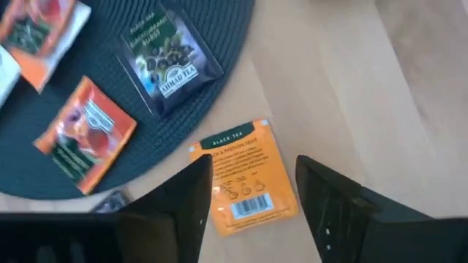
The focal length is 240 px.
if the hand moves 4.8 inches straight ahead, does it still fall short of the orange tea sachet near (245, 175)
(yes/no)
no
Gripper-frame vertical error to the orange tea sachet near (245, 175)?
1.4 inches down
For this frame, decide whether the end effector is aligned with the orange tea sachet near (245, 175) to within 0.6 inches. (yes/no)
no
